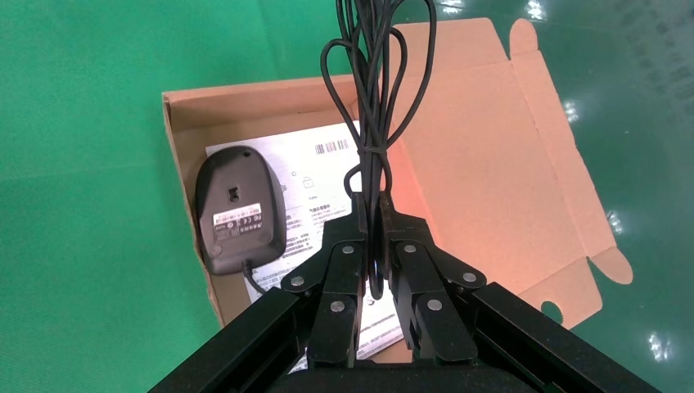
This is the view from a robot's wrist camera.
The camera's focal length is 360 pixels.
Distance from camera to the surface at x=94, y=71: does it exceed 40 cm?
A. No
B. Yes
A
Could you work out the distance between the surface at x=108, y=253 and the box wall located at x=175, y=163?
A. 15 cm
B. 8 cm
B
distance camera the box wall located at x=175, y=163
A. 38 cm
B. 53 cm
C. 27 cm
C
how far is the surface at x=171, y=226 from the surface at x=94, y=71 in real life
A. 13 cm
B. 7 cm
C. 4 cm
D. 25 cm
A
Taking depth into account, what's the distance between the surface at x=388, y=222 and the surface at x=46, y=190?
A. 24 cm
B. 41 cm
A
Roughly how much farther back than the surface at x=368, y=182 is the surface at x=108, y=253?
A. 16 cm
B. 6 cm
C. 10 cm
C
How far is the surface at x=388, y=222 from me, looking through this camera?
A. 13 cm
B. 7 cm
A
